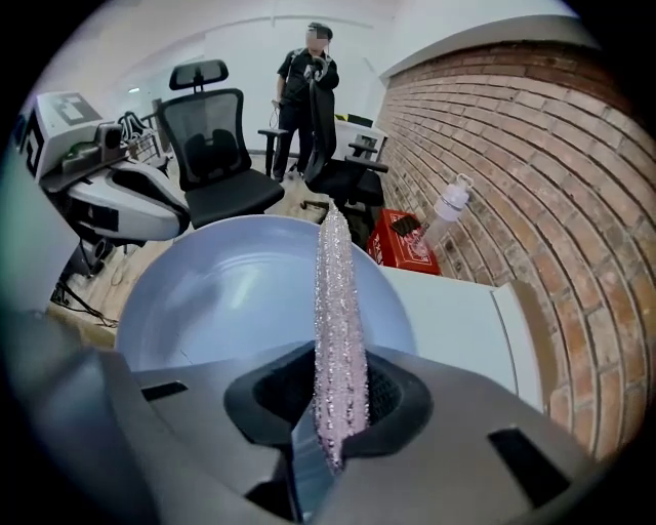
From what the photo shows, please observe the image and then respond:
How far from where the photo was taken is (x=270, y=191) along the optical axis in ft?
2.54

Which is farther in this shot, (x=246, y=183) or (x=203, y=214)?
(x=246, y=183)

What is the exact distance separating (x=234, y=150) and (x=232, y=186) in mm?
282

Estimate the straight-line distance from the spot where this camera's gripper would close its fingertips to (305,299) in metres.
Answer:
0.06

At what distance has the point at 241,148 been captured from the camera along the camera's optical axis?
2.621ft

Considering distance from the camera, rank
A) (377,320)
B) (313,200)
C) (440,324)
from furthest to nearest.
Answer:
(313,200) → (440,324) → (377,320)

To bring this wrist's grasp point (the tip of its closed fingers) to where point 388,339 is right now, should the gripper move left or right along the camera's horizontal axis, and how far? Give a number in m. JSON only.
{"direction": "right", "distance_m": 0.056}

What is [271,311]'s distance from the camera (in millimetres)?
144

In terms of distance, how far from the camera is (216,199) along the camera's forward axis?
0.69 metres

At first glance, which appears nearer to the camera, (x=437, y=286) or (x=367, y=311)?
(x=367, y=311)

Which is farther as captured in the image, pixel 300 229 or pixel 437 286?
pixel 437 286

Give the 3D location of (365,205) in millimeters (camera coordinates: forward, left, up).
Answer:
(1708, -377, 684)

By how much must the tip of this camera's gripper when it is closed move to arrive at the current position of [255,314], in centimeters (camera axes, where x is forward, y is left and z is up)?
(3.3, 6.8, 0.4)

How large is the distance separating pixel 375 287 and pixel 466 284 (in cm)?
20.1

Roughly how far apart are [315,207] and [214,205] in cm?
103.8

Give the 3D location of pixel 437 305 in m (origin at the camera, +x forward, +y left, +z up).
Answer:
(0.178, -0.137, -0.053)

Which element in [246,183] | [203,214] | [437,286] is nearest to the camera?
[437,286]

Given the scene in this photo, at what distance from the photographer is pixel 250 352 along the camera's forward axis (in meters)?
0.12

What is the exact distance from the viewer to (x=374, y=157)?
4.732 feet

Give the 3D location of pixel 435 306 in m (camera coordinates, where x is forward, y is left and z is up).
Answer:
(0.176, -0.132, -0.053)

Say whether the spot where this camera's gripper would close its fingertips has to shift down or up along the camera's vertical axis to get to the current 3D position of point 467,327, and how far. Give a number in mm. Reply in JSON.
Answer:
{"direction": "down", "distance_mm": 35}

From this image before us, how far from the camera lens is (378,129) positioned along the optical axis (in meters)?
1.33

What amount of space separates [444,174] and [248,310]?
846 millimetres

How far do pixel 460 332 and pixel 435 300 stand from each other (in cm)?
5.7

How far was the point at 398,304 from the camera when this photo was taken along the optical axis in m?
0.13

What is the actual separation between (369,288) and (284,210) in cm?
151.0

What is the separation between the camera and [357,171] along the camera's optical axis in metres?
0.79
